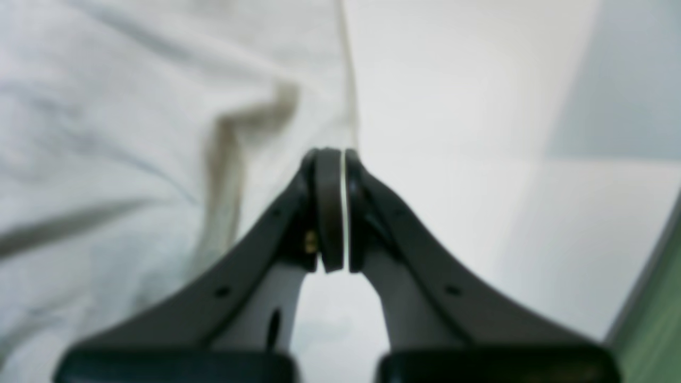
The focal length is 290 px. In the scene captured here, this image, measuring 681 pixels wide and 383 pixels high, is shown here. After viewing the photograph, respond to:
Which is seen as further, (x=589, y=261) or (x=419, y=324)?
(x=589, y=261)

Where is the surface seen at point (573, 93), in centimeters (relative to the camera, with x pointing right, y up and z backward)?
(13.9, 5.9, -17.3)

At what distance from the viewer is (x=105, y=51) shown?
0.523 feet

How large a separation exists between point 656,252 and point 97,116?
350 millimetres

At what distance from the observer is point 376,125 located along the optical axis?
171mm

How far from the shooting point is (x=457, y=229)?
17.9cm

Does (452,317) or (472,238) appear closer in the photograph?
(452,317)

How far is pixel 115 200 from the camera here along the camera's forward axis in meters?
0.166

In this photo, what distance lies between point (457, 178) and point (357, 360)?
0.426 feet

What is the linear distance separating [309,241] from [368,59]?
4.59 inches

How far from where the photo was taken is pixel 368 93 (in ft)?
0.553

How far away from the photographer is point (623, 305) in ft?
0.611

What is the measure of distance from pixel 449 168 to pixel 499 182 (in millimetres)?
32

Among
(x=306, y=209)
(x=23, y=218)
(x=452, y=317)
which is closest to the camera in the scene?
(x=452, y=317)

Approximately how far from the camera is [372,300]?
0.181m

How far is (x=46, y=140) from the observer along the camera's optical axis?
0.535 feet

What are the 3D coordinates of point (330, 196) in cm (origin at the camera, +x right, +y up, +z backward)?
(-0.4, -0.1, -9.3)

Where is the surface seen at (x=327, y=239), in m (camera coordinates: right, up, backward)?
(-0.004, -0.015, -0.095)

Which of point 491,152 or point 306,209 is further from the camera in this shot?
point 491,152

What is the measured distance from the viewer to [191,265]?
17.2 centimetres

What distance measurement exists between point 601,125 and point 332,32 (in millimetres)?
171

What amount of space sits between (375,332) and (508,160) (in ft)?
0.439

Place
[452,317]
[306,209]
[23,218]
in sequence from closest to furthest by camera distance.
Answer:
[452,317] → [306,209] → [23,218]
